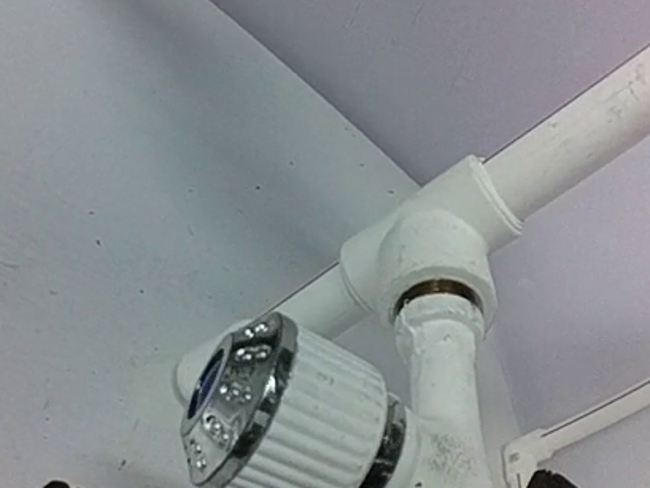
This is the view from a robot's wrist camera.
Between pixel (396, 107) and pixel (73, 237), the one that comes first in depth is pixel (73, 237).
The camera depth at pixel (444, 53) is 0.667 meters.
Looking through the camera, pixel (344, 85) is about 0.688 meters away.
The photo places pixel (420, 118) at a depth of 0.735 meters.
